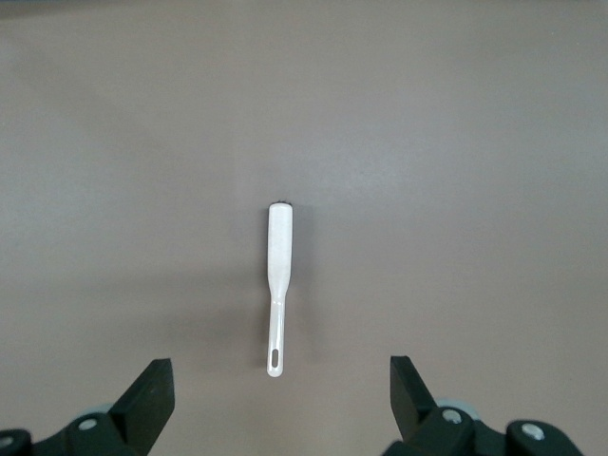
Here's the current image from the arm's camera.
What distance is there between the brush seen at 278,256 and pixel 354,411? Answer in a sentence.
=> I'd say 32.4 cm.
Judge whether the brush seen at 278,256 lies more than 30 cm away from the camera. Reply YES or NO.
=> YES.
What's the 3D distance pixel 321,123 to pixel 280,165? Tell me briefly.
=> Around 10.1 cm, point to point.
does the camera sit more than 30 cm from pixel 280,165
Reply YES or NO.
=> YES.
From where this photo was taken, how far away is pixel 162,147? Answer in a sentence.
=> The camera is 63.6 cm from pixel 162,147.
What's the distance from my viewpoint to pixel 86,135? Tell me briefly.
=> Approximately 63.2 cm.
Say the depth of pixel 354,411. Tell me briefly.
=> Maybe 67.0 cm.
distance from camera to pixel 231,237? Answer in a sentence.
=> Pixel 231,237 sits about 64.9 cm away.
